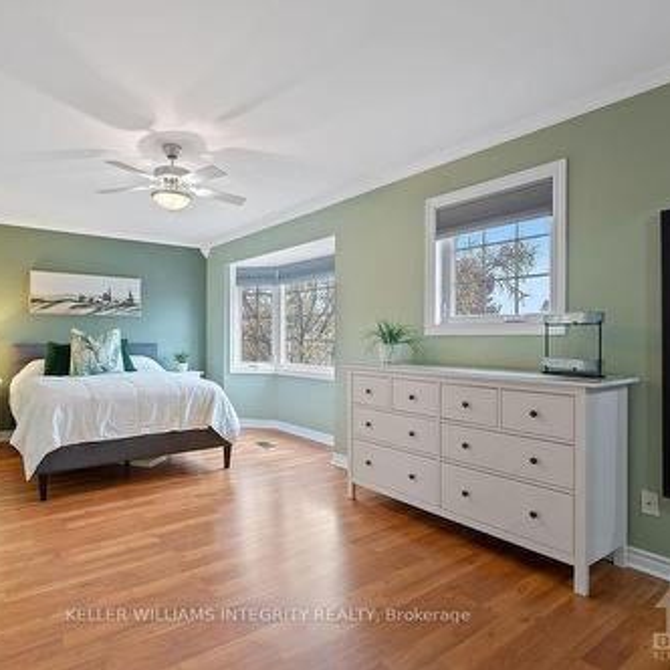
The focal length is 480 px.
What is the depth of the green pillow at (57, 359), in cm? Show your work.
Edge pixels: (57, 342), (57, 376)
Actual span ≈ 33.2 cm
Span in the image = 376 − 342 = 34 px
Depth = focal length × actual span ÷ span in the image = 480 × 33.2 ÷ 34 = 468.7 cm
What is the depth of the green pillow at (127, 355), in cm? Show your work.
Edge pixels: (122, 338), (130, 371)
Actual span ≈ 36.2 cm
Span in the image = √((130 − 122)² + (371 − 338)²) = 34 px
Depth = focal length × actual span ÷ span in the image = 480 × 36.2 ÷ 34 = 511.1 cm
